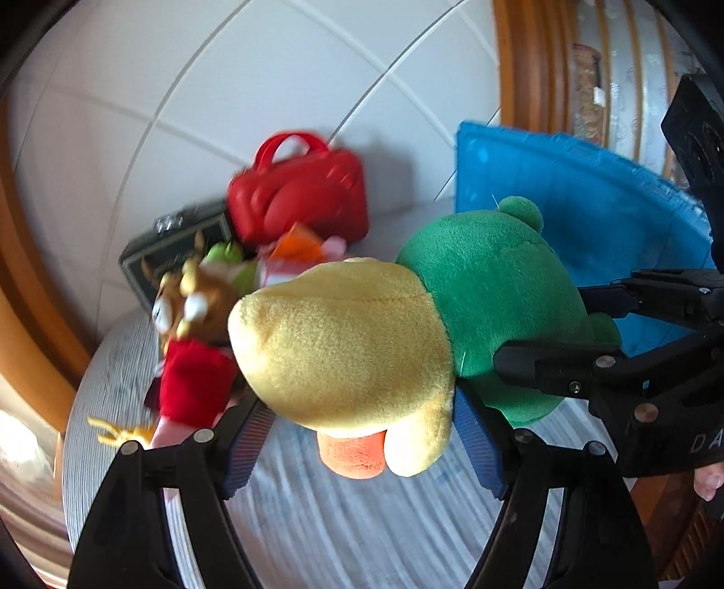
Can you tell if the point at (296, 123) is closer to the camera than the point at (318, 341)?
No

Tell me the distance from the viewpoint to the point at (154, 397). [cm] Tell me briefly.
Roughly 36.5 cm.

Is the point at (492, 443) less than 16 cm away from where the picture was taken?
Yes

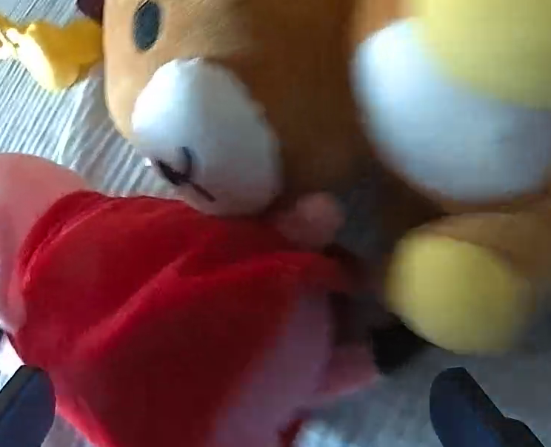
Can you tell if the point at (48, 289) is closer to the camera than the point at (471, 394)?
No

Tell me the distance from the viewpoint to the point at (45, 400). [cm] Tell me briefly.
Roughly 9.6 cm.

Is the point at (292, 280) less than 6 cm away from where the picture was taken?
No

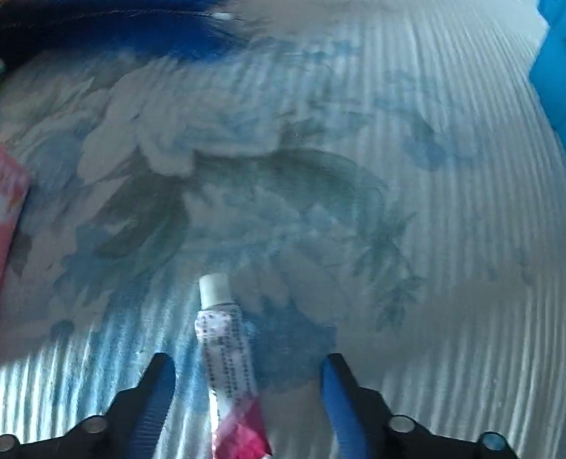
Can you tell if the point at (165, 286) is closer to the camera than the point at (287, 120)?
Yes

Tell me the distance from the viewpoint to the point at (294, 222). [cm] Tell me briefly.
Roughly 15.5 cm.

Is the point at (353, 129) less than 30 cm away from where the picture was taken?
Yes

